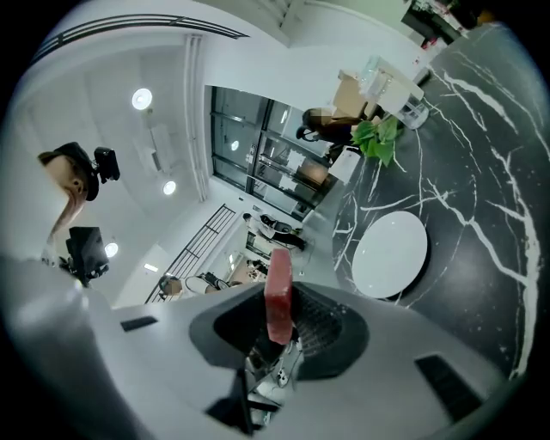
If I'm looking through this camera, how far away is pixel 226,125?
Roughly 3.56 meters from the viewpoint.

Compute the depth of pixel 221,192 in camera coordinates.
Somewhere near 5.45 meters.

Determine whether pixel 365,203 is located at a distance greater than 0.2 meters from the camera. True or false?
True

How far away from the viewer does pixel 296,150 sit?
3.37 meters from the camera.

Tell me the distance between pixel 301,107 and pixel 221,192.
Close to 4.55 meters.

